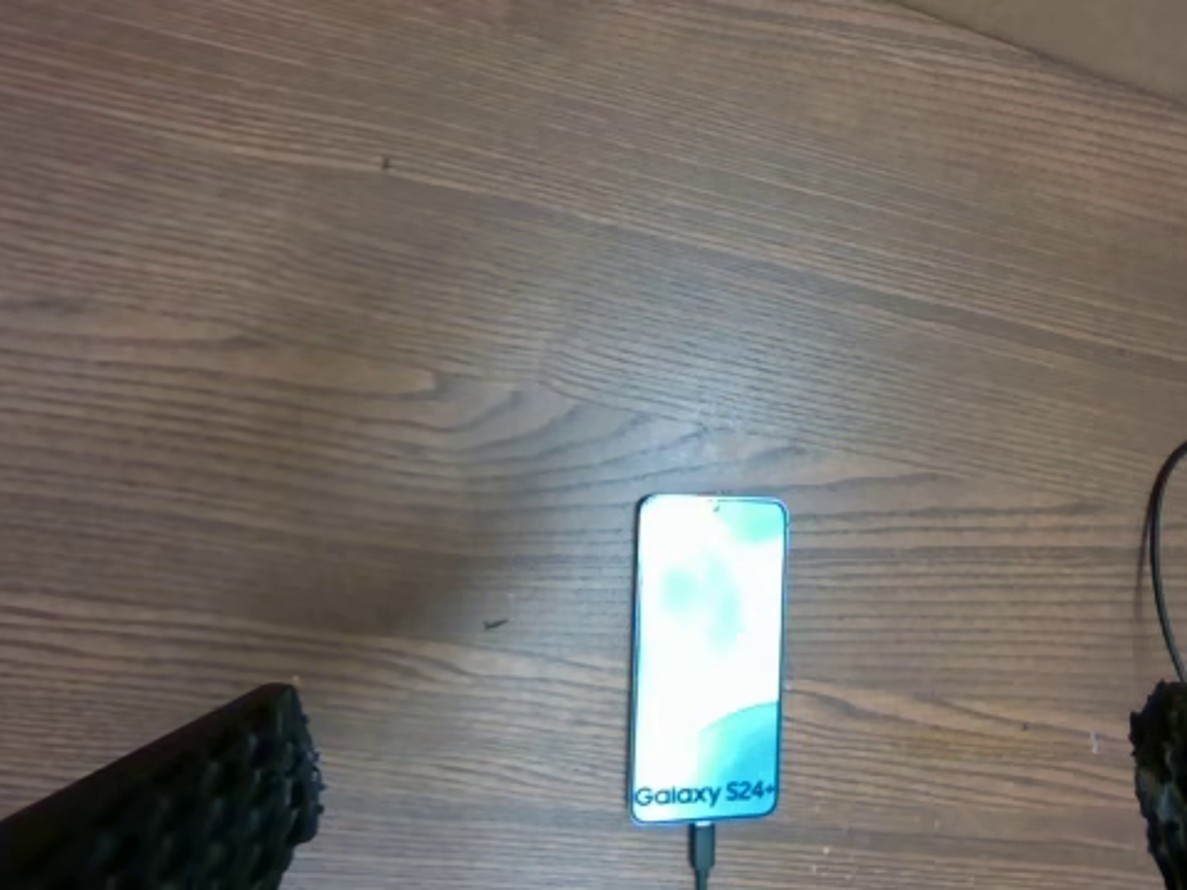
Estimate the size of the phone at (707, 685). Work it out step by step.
Actual size ≈ 15.5 cm
Edges: (703, 819), (713, 497)
Size in the image = √((713 - 703)² + (819 - 497)²) = 322 px
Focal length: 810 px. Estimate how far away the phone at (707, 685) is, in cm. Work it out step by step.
Distance = focal length × actual size / size in the image = 810 × 15.5 / 322 = 39.0 cm
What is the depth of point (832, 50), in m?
0.431
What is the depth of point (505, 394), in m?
0.379
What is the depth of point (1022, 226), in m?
0.459
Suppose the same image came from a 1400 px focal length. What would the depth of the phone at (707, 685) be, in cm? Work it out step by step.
Distance = focal length × actual size / size in the image = 1400 × 15.5 / 322 = 67.4 cm
